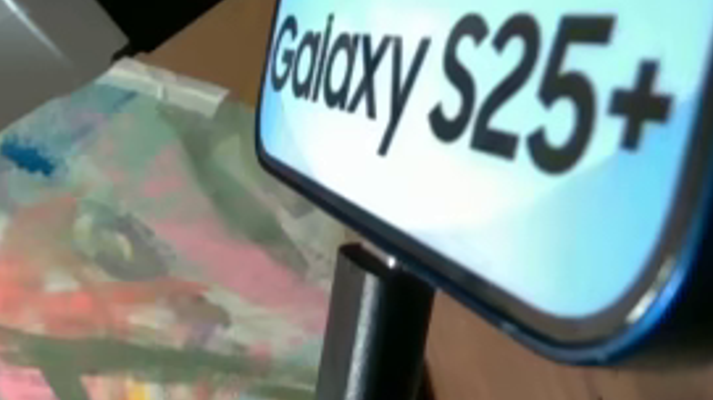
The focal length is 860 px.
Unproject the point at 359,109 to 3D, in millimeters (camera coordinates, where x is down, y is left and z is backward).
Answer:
(-9, 0, -82)

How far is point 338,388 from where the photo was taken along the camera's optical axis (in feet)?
0.265

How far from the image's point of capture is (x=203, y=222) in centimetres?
100.0

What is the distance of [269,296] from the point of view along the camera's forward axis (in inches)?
43.22

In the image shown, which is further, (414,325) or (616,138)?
(414,325)

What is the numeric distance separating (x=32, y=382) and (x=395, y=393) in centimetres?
118.6

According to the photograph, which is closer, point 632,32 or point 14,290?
point 632,32

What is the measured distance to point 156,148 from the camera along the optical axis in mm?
919

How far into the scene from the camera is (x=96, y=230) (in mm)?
987

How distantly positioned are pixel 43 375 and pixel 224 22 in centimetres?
60.9

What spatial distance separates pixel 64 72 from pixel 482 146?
0.173 metres

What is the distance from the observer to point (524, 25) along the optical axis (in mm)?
60

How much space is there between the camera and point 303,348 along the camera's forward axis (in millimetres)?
1174

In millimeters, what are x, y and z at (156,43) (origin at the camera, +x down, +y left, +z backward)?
(-40, 51, -215)

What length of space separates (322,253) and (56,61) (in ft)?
2.790

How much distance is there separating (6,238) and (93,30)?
0.848 meters

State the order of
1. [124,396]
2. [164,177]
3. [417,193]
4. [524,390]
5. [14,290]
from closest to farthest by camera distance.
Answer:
[417,193] < [524,390] < [164,177] < [14,290] < [124,396]

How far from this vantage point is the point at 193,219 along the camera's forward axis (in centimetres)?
99.5

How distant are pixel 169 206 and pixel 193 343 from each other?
9.85 inches

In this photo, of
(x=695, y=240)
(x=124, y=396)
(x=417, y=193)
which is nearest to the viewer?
(x=695, y=240)

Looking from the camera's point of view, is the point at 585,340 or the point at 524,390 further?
the point at 524,390

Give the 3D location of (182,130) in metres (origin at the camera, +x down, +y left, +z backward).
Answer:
(-0.074, 0.186, -0.906)

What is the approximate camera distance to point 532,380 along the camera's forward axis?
492 mm
